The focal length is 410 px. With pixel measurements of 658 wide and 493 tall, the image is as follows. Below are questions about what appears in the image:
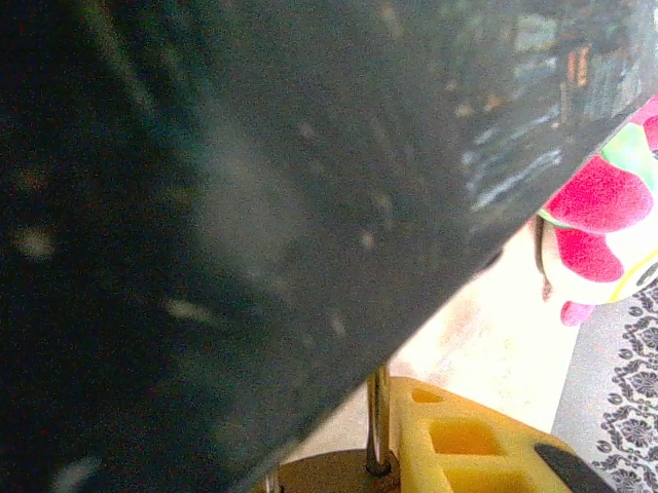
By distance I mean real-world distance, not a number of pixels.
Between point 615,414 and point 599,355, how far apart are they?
0.073 m

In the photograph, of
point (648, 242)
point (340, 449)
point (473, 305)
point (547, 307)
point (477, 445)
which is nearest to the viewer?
point (477, 445)

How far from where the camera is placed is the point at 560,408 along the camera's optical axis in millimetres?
525

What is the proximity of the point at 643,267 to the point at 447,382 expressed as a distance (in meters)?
0.168

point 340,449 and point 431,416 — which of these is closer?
point 431,416

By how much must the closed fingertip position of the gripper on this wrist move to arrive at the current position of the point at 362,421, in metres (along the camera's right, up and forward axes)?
(0.017, -0.042, 0.086)

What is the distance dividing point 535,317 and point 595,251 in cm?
10.2

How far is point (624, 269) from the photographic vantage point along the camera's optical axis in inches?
10.91

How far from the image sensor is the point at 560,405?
1.728 ft

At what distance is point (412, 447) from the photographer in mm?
62

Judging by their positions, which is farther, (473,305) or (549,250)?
(549,250)

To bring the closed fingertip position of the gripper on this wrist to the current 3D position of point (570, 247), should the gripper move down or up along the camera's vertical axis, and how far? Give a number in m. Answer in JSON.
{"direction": "up", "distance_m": 0.036}

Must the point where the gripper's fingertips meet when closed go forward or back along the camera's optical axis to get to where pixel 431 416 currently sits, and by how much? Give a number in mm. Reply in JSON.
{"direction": "back", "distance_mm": 22}

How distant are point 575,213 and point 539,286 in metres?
0.137

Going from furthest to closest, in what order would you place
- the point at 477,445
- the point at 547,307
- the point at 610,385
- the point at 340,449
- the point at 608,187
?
the point at 610,385 > the point at 547,307 > the point at 608,187 > the point at 340,449 > the point at 477,445

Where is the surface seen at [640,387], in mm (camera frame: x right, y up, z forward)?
(390, -169, 491)

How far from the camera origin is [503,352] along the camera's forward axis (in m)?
0.302

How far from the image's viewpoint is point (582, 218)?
22.4 centimetres

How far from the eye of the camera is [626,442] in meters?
0.474

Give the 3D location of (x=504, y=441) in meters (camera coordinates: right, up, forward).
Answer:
(0.029, -0.030, 0.064)

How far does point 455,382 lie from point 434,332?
0.052 m

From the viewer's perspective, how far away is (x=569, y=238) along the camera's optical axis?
0.901 feet

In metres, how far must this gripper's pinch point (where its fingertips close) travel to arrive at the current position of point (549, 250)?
0.269

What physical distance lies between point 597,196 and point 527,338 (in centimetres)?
16.4

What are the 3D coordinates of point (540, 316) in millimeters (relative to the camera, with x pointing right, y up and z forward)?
(196, -60, 360)

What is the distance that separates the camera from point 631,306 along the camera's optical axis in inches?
21.13
